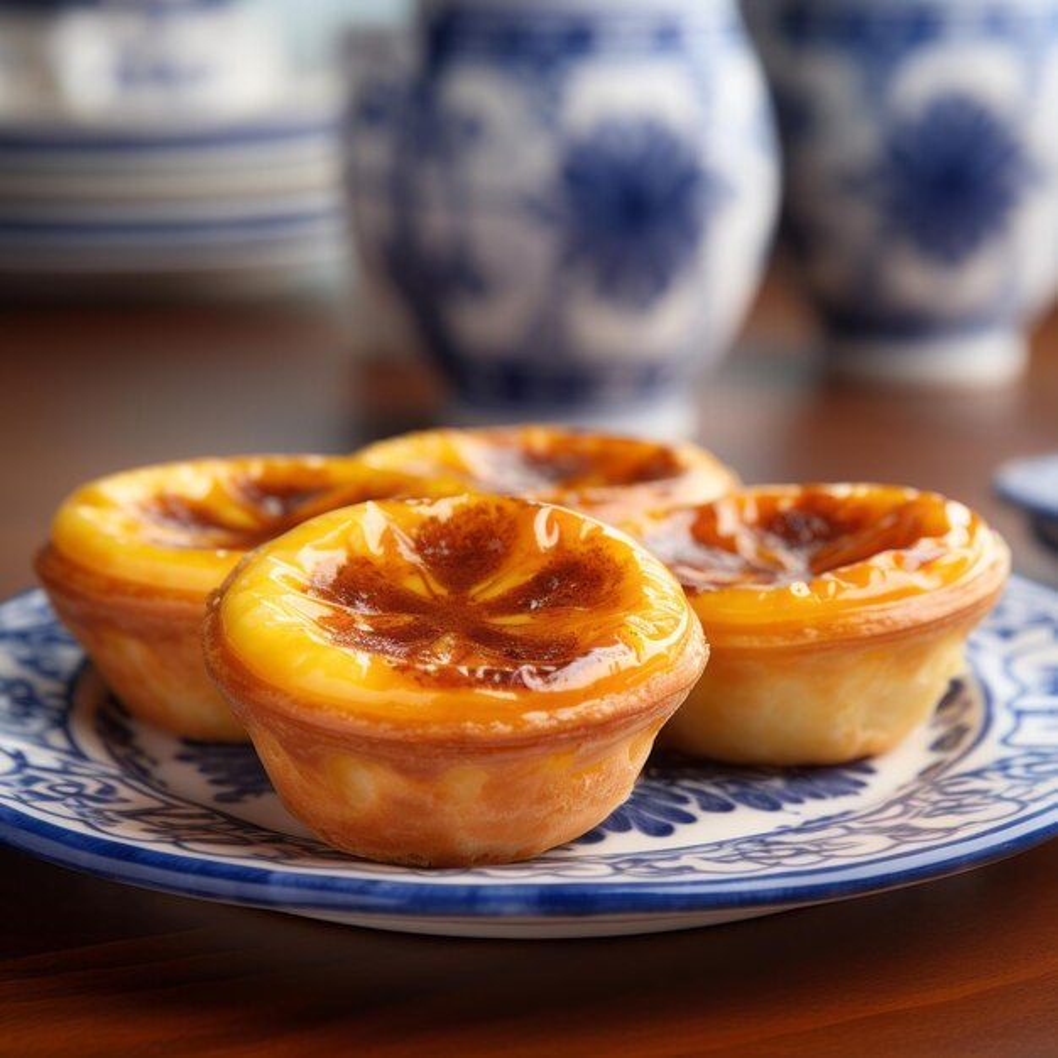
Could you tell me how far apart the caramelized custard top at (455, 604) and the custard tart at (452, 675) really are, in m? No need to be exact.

Around 0.04 meters.

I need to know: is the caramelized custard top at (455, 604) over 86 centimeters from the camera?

No

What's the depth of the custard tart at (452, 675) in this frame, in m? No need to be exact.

It's 0.40 meters away.

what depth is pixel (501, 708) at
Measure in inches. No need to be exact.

Looks like 16 inches.

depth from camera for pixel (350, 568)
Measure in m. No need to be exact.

Estimated at 0.44 meters.

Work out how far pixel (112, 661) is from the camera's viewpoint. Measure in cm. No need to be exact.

Around 48 centimeters.

